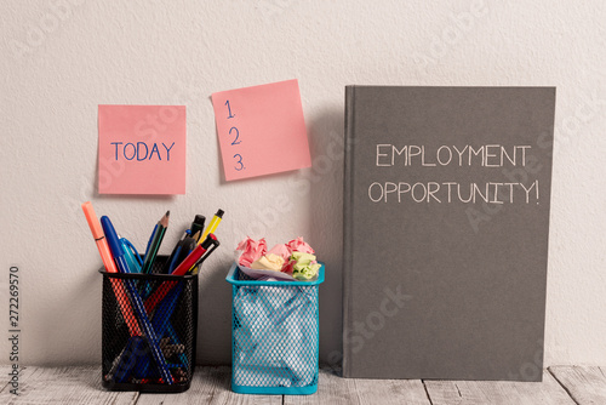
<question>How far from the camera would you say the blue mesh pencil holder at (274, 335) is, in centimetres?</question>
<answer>72.6</answer>
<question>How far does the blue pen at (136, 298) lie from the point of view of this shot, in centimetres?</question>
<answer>71.4</answer>
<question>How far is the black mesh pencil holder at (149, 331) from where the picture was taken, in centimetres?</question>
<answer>71.7</answer>
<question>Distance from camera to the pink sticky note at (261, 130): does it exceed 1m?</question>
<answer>no</answer>
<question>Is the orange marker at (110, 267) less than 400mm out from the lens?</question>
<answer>no</answer>
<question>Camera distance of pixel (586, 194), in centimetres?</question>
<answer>78.2</answer>
